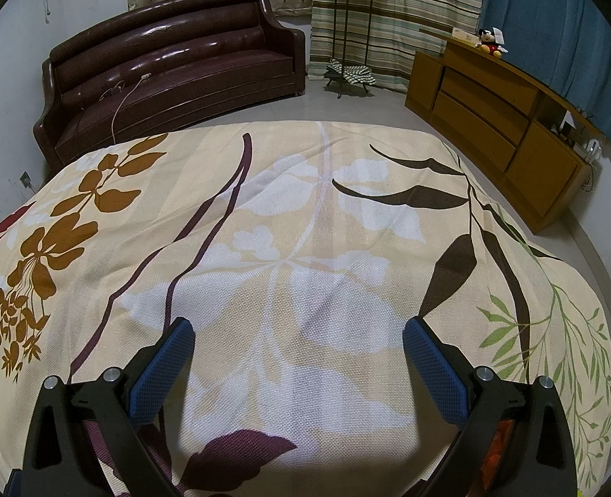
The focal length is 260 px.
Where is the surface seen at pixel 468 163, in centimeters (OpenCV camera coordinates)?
(98.6, -51.3, 125.5)

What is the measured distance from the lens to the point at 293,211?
0.556 ft

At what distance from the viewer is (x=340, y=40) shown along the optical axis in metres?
1.552

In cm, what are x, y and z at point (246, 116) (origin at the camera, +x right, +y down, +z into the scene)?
(-37.3, -84.8, 146.3)

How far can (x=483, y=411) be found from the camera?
4.7cm

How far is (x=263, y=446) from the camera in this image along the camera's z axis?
7.8cm

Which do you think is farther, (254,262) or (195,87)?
(195,87)

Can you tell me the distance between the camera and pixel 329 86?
1.873 metres

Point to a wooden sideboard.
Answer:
(503,118)

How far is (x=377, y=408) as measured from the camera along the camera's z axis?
0.292 feet

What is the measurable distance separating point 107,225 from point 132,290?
0.094 m

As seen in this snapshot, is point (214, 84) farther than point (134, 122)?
Yes

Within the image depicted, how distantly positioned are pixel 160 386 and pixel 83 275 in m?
0.103

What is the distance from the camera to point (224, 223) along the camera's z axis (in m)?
0.158

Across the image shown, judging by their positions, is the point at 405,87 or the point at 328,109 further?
the point at 405,87

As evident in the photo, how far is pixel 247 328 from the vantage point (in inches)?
4.19

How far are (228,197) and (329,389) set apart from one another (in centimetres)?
14.1

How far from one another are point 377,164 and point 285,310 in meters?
0.156
